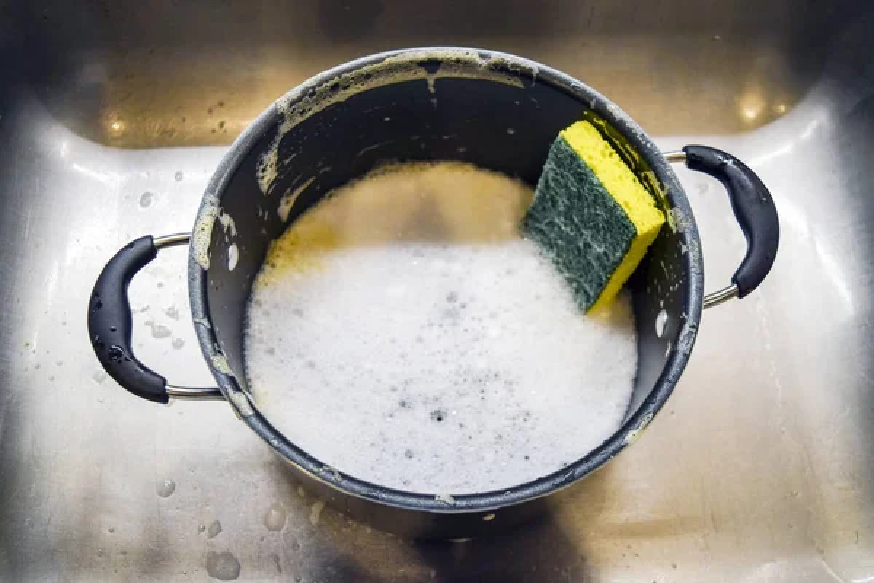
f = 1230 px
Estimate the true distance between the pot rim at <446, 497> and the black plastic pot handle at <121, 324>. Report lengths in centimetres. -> 16.9 centimetres
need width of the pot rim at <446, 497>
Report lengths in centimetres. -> 23.3 centimetres
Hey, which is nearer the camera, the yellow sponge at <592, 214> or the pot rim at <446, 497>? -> the pot rim
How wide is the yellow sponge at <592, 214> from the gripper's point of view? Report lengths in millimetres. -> 69 millimetres
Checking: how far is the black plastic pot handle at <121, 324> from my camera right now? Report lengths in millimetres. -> 565 millimetres
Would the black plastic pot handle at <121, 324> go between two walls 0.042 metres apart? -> yes
